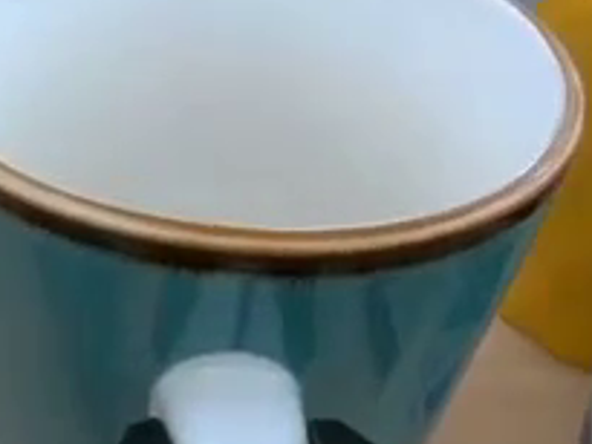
- the surface at (x=134, y=1) distance to camera: 15.5 cm
- direct distance the surface at (x=114, y=358)–the surface at (x=238, y=240): 2.3 cm
- proximity winner the surface at (x=449, y=350) vs the surface at (x=168, y=243): The surface at (x=168, y=243)
- the surface at (x=238, y=240) camera depth: 9.9 cm
